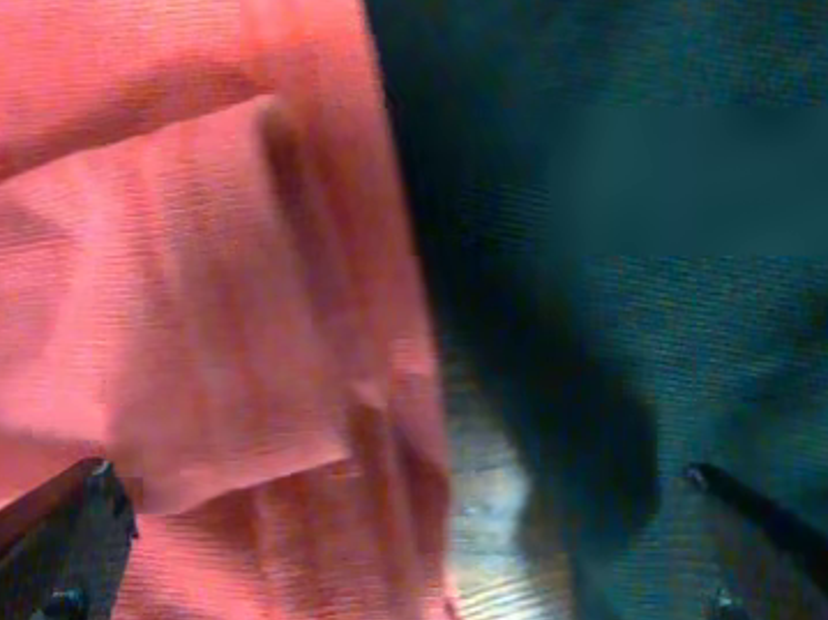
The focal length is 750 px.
direction to move the dark garment at pixel (757, 67) to reach the fabric at pixel (40, 243), left or right: left
For the dark garment at pixel (757, 67) versus the fabric at pixel (40, 243) in the camera frame, the vertical direction is up.
